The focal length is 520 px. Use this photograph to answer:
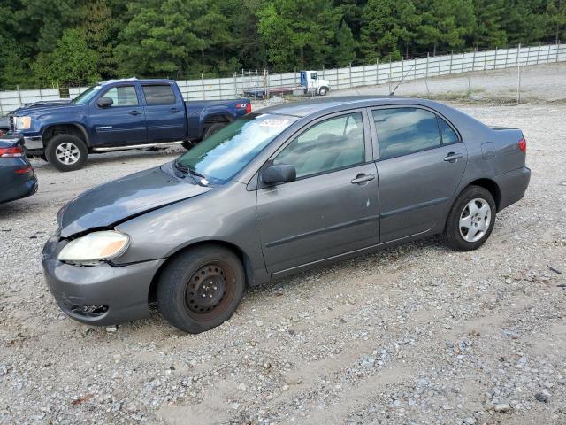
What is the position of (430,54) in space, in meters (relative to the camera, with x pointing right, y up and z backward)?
(20.48, 21.95, -71.88)

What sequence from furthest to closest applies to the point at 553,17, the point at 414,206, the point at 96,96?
the point at 553,17 → the point at 96,96 → the point at 414,206

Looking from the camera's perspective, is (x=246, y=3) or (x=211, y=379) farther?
(x=246, y=3)

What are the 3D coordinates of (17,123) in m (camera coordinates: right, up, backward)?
(-5.32, 1.78, -10.34)

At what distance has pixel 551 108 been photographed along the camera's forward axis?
1839 cm

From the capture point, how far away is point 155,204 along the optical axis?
375 cm

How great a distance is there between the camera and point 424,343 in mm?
3629

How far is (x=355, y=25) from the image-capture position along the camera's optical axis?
7319cm

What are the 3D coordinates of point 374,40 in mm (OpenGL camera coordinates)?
(12219, 22963, -69000)

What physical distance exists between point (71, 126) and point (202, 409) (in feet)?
29.9

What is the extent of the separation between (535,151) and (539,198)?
3.77 metres

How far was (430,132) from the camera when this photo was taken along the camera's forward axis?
15.9 ft

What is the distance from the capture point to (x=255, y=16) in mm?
63594

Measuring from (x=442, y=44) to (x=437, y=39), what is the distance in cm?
369

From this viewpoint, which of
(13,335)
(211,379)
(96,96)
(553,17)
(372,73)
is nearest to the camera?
(211,379)

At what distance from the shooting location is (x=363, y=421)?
290cm

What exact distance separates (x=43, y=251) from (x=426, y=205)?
326 centimetres

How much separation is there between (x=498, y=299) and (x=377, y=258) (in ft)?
4.20

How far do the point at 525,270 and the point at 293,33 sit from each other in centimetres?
5810

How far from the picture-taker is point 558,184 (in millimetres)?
7742

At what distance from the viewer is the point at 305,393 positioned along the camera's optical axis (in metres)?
3.15

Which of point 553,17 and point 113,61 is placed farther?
point 553,17

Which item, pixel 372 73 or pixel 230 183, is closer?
pixel 230 183
